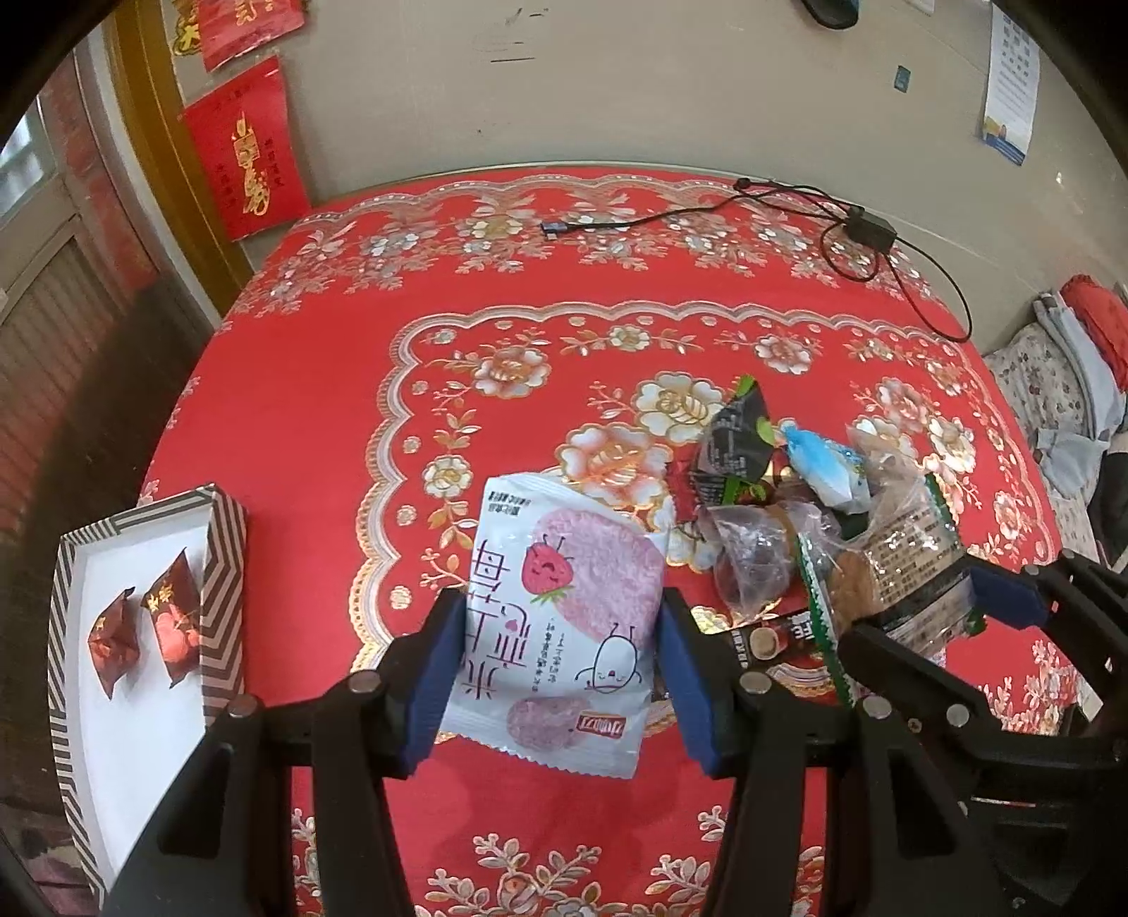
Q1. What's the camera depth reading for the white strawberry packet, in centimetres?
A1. 10

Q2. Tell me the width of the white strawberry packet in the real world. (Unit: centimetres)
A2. 5

